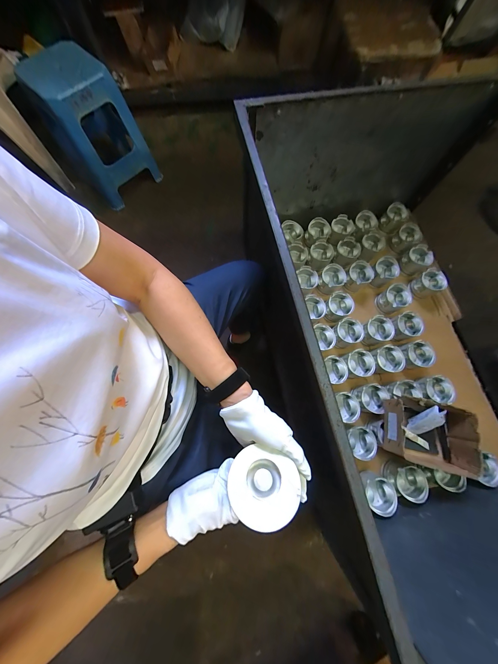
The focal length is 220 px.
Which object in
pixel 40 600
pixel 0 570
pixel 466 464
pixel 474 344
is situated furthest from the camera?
pixel 474 344

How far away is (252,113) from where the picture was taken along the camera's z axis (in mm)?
562

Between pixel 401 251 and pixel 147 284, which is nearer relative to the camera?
pixel 147 284

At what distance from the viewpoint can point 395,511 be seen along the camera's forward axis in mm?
638

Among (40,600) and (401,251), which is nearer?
(40,600)

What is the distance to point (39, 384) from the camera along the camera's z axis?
0.15 meters

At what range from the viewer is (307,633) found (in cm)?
78.5

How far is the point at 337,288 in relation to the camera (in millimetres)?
839

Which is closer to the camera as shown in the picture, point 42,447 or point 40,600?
point 42,447

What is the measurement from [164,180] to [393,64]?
4.324 ft

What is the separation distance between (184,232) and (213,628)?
1.70 meters

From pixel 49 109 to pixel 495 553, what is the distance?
1.89 metres

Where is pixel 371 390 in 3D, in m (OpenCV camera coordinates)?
(0.427, 0.203, 0.773)

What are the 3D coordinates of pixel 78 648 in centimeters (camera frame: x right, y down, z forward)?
(-54.8, 101.4, 71.2)

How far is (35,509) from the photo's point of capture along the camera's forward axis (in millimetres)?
147

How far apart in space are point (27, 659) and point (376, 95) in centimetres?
114.4

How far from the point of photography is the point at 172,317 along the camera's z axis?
0.30 m

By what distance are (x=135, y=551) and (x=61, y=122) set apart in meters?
1.39

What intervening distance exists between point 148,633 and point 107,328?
46.53 inches

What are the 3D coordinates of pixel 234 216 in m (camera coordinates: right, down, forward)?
(-0.080, -0.638, 1.231)

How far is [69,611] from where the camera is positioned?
0.787ft

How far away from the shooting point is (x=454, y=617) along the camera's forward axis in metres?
0.37

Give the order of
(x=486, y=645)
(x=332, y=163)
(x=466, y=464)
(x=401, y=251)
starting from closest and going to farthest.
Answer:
(x=486, y=645) < (x=466, y=464) < (x=332, y=163) < (x=401, y=251)
